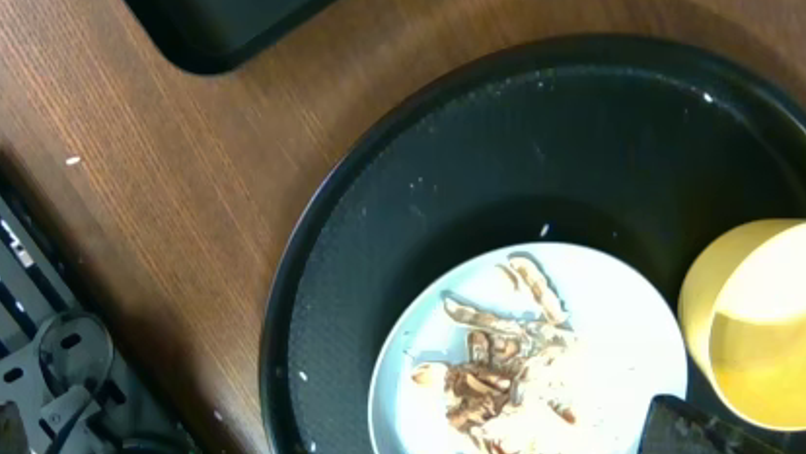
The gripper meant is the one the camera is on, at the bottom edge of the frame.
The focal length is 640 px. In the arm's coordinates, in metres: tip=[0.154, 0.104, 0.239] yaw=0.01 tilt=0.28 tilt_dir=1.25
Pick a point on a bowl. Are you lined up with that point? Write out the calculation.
Bowl: pixel (799, 293)
Going straight down, the gripper lands at: (296, 182)
Offset right in the image ≈ 0.294 m
Offset up in the image ≈ -0.063 m
Image right, in the arm's axes = (cos(yaw), sin(yaw)) = (cos(0.01), sin(0.01)) = (1.000, 0.010)
Image up, in the arm's axes = (-sin(yaw), cos(yaw)) = (-0.010, 1.000)
Move = offset right × image right + offset up × image up = 0.294 × (1.000, 0.010) + (-0.063) × (-0.010, 1.000) = (0.295, -0.060) m
New position = tip + move = (0.154, 0.104) + (0.295, -0.060) = (0.449, 0.044) m
Distance to move = √(0.295² + (-0.060)²) = 0.301 m
Lined up (within 0.02 m)? 0.301 ≥ 0.02, so no
